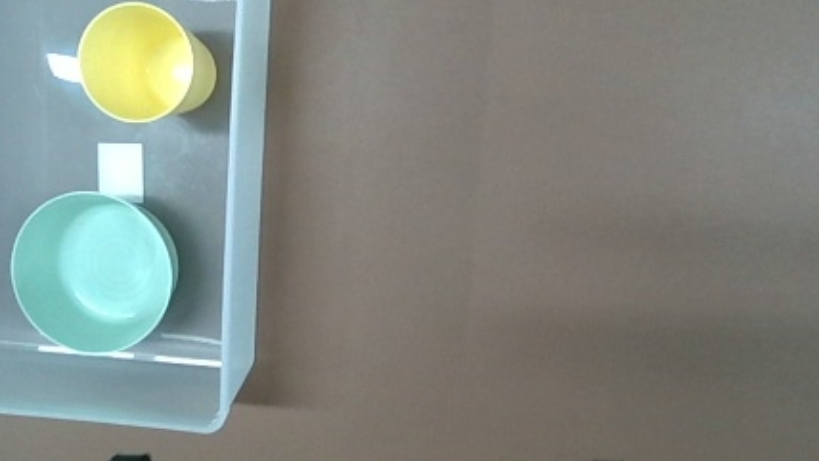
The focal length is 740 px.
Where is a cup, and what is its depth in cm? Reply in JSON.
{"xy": [148, 69], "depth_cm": 55.6}
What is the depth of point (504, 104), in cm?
55.1
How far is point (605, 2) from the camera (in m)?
0.539
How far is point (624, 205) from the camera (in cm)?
55.4
